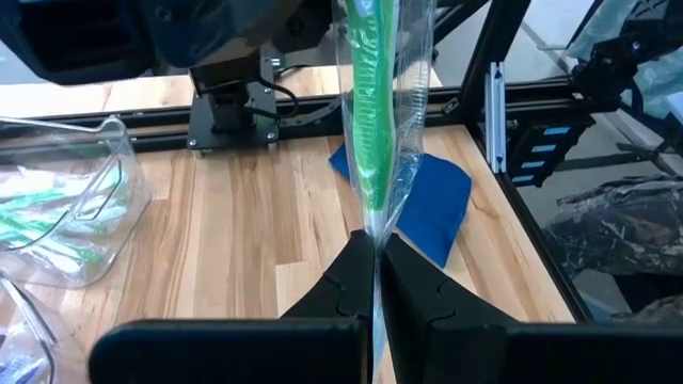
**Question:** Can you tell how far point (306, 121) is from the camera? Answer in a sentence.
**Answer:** The z-distance from the camera to point (306, 121) is 51.5 cm.

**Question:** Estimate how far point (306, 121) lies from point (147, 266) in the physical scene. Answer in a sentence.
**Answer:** A string stretched from point (147, 266) to point (306, 121) would measure 28.4 cm.

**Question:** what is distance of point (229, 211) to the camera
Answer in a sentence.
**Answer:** The distance between the lens and point (229, 211) is 44.5 cm.

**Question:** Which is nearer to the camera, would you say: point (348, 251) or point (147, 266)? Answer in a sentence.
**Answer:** Depth-wise, of point (348, 251) and point (147, 266), the nearer is point (348, 251).

